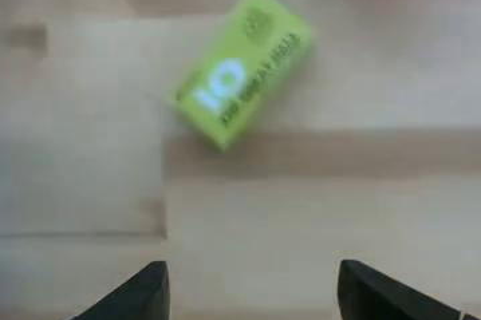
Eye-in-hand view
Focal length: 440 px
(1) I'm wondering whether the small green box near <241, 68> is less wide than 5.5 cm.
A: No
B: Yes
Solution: B
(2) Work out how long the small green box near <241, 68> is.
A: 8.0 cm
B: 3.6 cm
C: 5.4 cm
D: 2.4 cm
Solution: C
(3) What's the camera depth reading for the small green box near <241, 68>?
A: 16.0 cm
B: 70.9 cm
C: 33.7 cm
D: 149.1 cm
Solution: A
